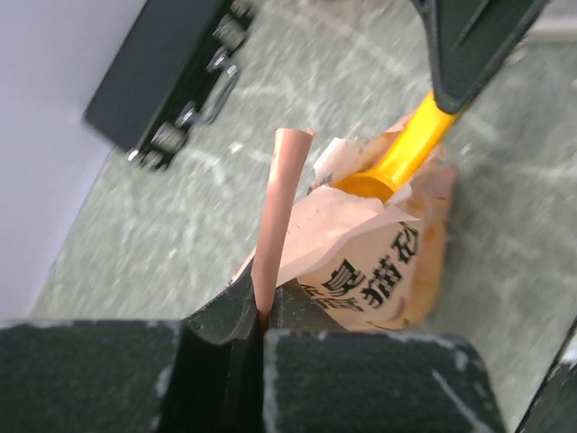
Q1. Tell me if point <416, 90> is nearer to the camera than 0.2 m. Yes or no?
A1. No

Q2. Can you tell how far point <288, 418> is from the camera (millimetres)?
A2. Roughly 29 mm

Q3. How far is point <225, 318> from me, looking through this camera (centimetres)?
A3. Roughly 8 cm

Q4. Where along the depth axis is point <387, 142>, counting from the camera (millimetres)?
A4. Roughly 236 mm

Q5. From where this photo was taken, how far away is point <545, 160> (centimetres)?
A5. Roughly 31 cm

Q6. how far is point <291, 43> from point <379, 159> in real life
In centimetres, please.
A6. Roughly 34 cm

